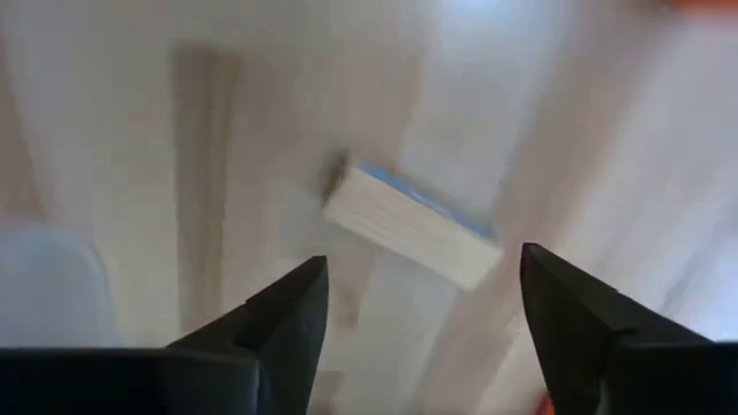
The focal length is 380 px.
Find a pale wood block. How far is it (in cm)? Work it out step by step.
Location: (411, 225)
Edge pixels: (330, 180), (495, 265)
Size in the image = sqrt((495 - 330)^2 + (265 - 180)^2) = 186 px
Real size: about 8.1 cm
Depth = focal length * real size / size in the image = 380 * 8.1 / 186 = 16.5 cm
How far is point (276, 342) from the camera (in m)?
0.065
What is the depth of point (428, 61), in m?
0.132
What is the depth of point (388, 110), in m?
0.139
